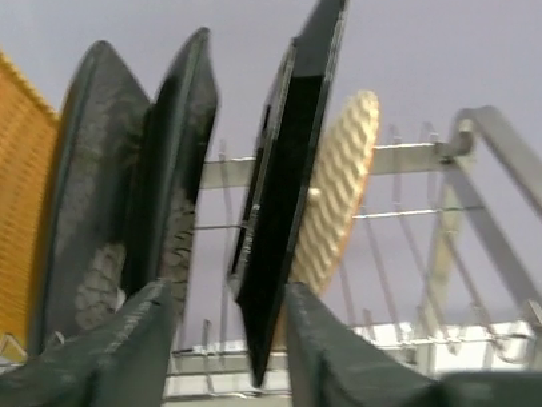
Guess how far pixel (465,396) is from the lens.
about 3.3 cm
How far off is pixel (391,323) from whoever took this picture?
about 77.1 cm
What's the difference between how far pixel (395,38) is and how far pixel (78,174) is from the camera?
about 26.4 cm
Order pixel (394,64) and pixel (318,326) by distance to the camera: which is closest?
pixel (318,326)
